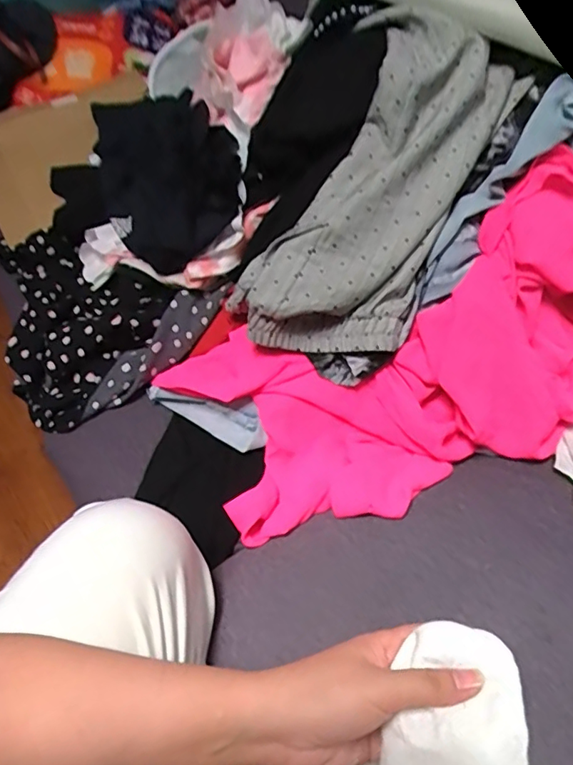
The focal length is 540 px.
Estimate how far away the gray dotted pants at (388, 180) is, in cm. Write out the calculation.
Endpoints: (446, 18), (302, 353)
Real span ≈ 41.7 cm
Span in pixels = √((446 − 302)² + (353 − 18)²) = 365 px
Depth = focal length × real span / span in pixels = 540 × 41.7 / 365 = 61.7 cm
